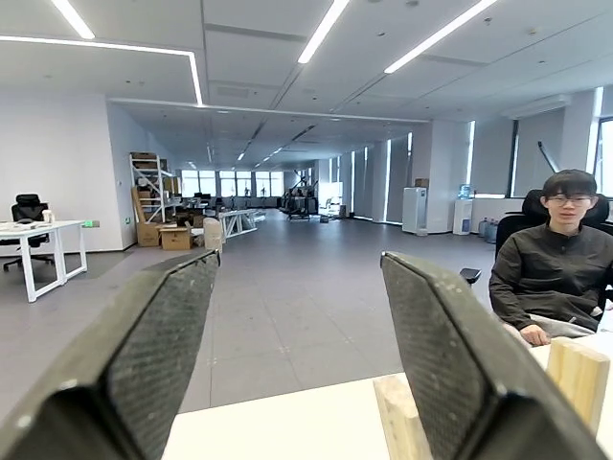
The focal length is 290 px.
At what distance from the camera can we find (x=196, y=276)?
85 millimetres

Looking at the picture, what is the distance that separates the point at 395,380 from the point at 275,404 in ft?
1.208

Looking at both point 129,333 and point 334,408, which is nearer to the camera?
point 129,333

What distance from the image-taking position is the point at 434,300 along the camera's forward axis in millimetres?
64

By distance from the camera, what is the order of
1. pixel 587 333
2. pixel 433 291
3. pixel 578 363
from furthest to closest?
pixel 587 333 > pixel 578 363 > pixel 433 291

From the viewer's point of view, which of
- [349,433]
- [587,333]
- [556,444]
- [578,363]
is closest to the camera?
[556,444]

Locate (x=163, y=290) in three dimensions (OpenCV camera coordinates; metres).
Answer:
(-0.033, 0.010, 0.067)

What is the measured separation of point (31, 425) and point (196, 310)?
0.044 m

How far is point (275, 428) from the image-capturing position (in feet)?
1.437

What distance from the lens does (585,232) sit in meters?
1.218

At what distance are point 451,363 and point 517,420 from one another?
0.53 inches

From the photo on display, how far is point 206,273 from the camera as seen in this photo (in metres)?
0.091

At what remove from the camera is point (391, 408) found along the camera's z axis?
16.9cm

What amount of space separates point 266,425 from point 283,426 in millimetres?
25

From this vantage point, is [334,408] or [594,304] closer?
[334,408]

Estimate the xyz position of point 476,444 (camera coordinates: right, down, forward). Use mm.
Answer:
(31, 36, 53)

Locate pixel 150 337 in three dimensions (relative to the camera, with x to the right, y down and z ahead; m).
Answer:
(-0.033, 0.020, 0.062)

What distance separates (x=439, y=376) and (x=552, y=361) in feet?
0.814

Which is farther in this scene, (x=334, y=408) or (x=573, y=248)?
(x=573, y=248)

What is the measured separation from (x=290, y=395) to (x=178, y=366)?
496 millimetres

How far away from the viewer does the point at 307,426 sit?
0.443 m

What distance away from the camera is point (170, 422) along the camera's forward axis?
0.068m

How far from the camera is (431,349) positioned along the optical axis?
6.6cm
